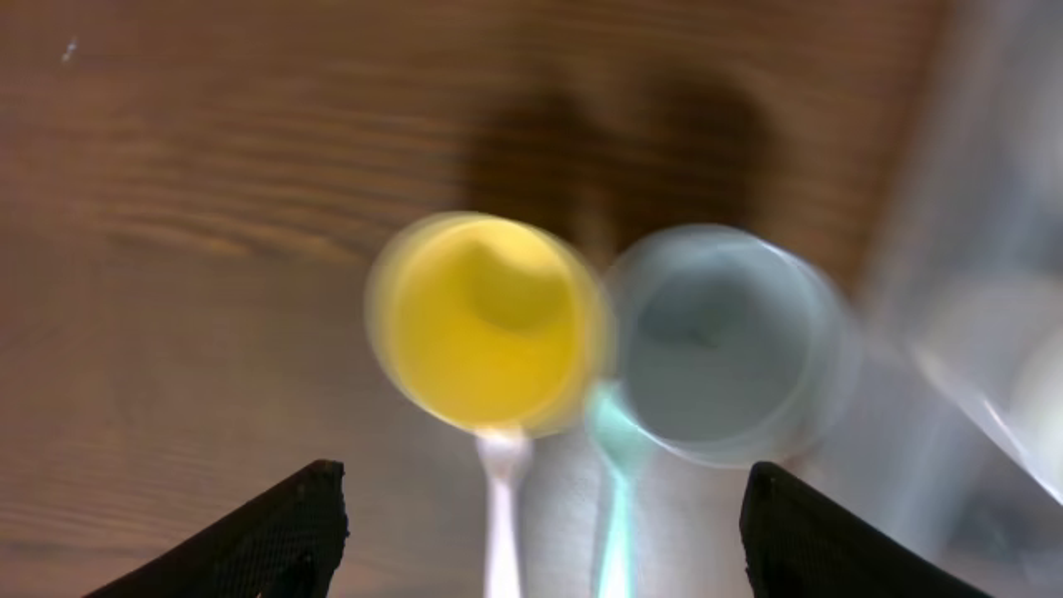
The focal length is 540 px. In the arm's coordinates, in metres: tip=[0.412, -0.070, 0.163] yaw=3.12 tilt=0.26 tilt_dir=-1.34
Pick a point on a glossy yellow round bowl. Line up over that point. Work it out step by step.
Glossy yellow round bowl: pixel (519, 366)
Going straight down, the gripper lands at: (557, 299)
Offset right in the picture ~ -0.014 m
Offset up in the picture ~ -0.017 m
Picture right, in the arm's axes = (cos(yaw), sin(yaw)) = (cos(3.12), sin(3.12)) = (-1.000, 0.022)
Picture up, in the arm's axes = (-sin(yaw), cos(yaw)) = (-0.022, -1.000)
Move = offset right * picture right + offset up * picture up = -0.014 * (-1.000, 0.022) + (-0.017) * (-0.022, -1.000) = (0.014, 0.017) m
Goal = tip + move = (0.412, -0.070) + (0.014, 0.017) = (0.426, -0.053) m
Distance to move = sqrt(0.014**2 + 0.017**2) = 0.022 m
Lined up before moving (within 0.02 m)? 0.022 >= 0.02, so no
